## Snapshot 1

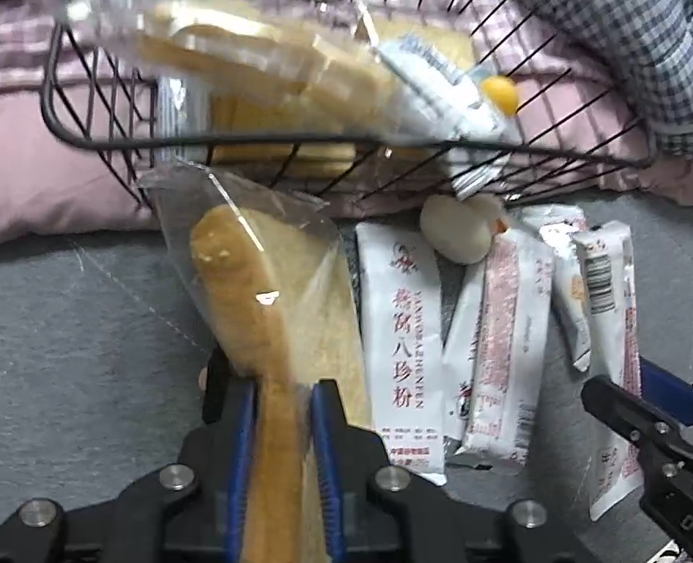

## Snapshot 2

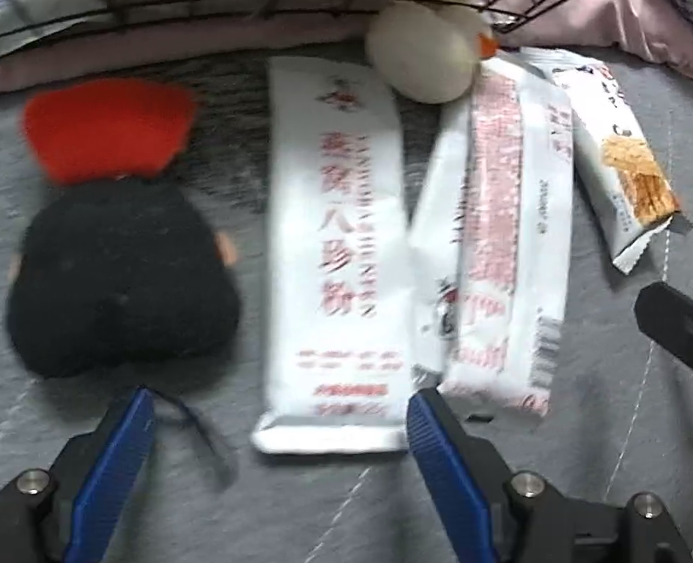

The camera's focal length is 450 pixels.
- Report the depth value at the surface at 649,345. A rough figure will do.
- 19 cm
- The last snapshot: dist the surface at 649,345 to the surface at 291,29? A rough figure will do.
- 23 cm
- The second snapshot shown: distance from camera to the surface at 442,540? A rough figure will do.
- 15 cm
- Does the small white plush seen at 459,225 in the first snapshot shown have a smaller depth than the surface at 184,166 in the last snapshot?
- no
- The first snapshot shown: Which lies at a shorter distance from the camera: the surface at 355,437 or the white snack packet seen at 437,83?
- the surface at 355,437
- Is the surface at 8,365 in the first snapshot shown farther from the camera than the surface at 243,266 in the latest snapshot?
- yes
